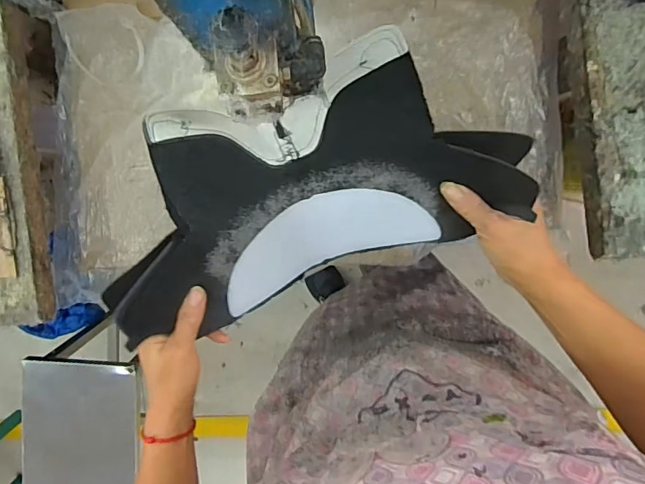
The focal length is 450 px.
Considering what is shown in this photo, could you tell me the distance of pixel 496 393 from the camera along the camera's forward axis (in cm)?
38.2

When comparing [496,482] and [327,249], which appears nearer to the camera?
[496,482]

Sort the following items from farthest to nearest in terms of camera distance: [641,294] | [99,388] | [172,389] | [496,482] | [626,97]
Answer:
[641,294] > [99,388] > [626,97] > [172,389] > [496,482]

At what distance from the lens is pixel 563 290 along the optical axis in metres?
0.401

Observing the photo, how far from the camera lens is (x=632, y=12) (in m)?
0.532

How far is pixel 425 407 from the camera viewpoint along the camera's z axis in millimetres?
354

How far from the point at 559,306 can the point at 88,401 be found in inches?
31.63

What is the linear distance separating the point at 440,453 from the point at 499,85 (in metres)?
0.477

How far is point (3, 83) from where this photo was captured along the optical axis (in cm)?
50.0

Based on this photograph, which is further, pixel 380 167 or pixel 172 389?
pixel 380 167

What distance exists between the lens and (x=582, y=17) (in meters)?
0.538

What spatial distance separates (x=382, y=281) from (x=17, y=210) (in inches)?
22.69

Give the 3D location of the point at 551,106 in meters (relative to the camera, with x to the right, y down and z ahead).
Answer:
(0.279, -0.174, 0.609)

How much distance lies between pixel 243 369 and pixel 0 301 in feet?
2.806

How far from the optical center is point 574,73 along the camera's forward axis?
0.564 metres

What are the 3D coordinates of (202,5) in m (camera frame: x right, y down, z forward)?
(-0.054, -0.108, 0.189)

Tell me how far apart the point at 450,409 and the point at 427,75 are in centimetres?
41.2

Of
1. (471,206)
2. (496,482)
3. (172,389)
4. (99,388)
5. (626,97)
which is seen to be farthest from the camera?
(99,388)

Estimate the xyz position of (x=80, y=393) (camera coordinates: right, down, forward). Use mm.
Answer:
(-461, 286, 827)

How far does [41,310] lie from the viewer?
1.818ft

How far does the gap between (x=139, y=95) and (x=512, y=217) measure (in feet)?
1.588

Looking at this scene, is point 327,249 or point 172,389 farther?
point 327,249

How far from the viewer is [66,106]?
23.40 inches
